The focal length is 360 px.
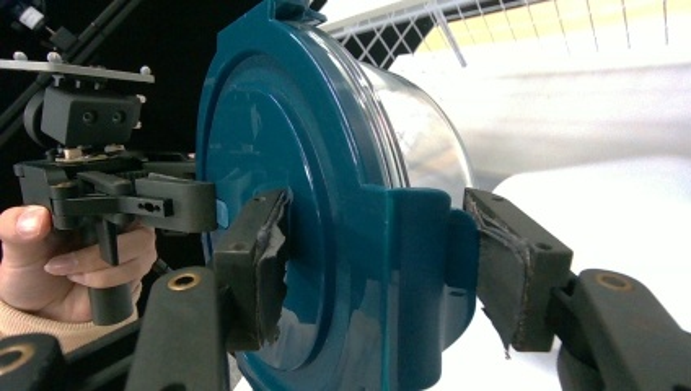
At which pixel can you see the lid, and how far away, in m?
(277, 147), 0.103 m

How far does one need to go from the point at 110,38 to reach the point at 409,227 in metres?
1.065

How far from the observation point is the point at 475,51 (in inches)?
18.67

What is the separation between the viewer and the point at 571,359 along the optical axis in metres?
0.064

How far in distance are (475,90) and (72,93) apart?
39.0 cm

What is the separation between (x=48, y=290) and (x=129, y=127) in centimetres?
11.6

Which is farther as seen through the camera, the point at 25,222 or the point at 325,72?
the point at 25,222

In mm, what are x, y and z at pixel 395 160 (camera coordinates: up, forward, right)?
(8, 82, 12)

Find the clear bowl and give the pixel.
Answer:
[424, 139]

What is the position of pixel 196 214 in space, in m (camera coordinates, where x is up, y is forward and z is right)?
(-0.009, 0.168, -0.070)

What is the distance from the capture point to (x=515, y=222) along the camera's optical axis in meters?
0.077

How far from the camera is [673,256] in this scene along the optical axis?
179mm

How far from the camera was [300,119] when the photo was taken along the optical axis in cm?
9.3

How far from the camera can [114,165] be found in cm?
22.2

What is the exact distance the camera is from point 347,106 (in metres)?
0.080

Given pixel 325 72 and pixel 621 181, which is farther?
pixel 621 181

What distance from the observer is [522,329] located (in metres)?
0.069

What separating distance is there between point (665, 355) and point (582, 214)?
0.200m

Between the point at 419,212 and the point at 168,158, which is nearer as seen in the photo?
the point at 419,212
